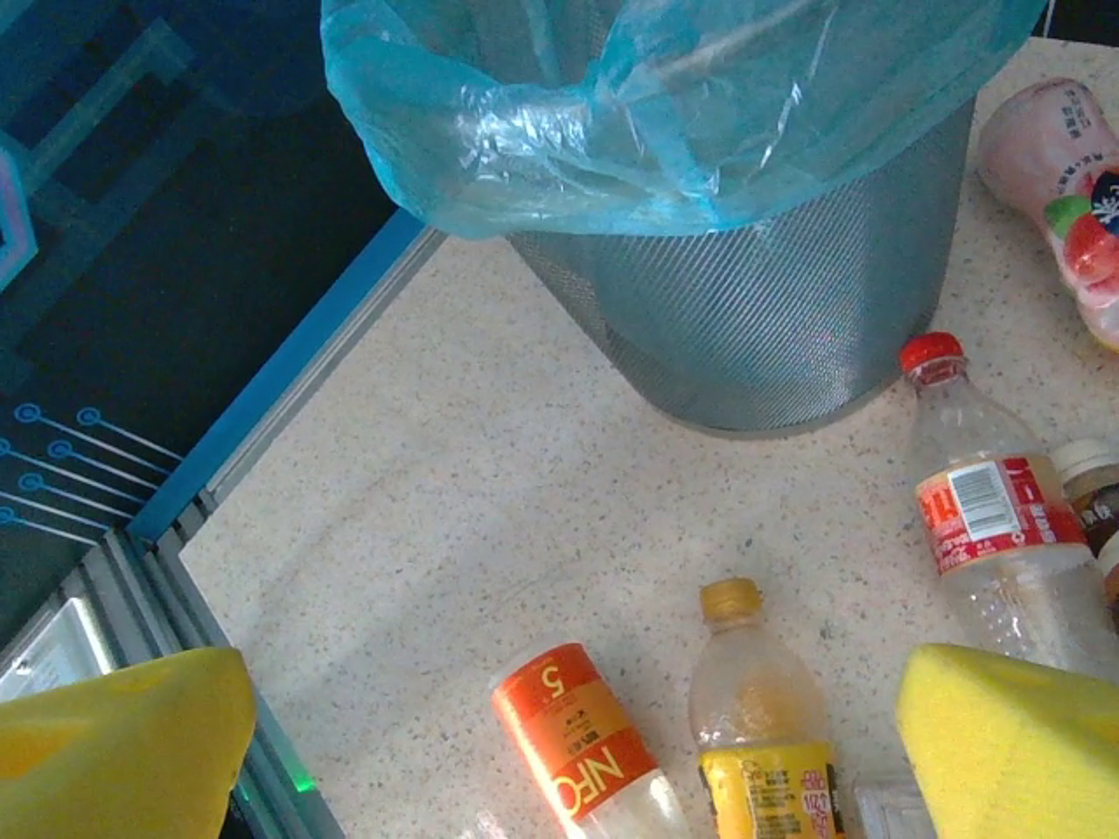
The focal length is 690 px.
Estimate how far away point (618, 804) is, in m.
0.319
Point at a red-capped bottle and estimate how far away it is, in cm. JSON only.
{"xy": [979, 516], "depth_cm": 30.3}
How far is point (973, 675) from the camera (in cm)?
7.8
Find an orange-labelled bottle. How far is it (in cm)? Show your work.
Pixel: (569, 741)
Endpoints: (539, 787), (638, 731)
Size in pixels = sqrt((638 - 539)^2 + (787 - 731)^2) = 114 px
Physical size ≈ 5.6 cm
Distance = focal length * physical size / size in pixels = 690 * 5.6 / 114 = 33.9 cm
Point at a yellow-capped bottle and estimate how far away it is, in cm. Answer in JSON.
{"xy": [752, 700], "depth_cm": 31.4}
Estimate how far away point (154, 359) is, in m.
0.610
